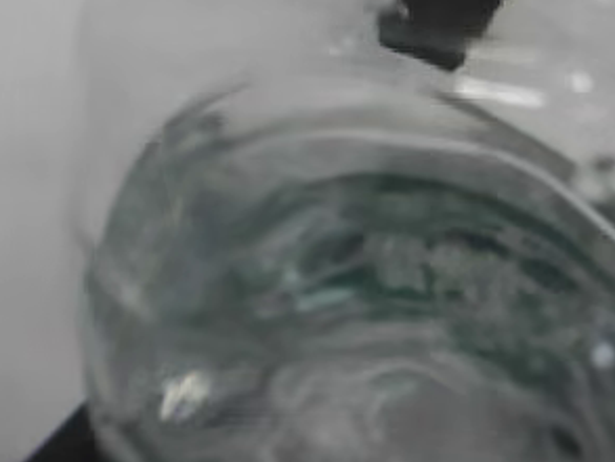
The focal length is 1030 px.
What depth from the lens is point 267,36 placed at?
0.32 meters

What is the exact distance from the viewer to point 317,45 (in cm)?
31.9

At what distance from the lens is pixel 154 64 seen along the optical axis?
314 millimetres

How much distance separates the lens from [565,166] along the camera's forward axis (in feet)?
0.88

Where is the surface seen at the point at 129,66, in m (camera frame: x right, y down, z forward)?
(-0.054, -0.050, 0.316)

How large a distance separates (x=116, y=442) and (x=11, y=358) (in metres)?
0.12

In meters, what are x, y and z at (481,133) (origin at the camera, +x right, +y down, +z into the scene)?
(0.048, -0.027, 0.279)

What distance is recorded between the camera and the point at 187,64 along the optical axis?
12.31 inches

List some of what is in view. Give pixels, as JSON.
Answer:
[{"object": "bottle", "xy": [429, 318]}]

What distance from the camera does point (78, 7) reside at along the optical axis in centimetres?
35.5

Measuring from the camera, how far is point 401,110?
288 millimetres

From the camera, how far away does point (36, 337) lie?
227mm
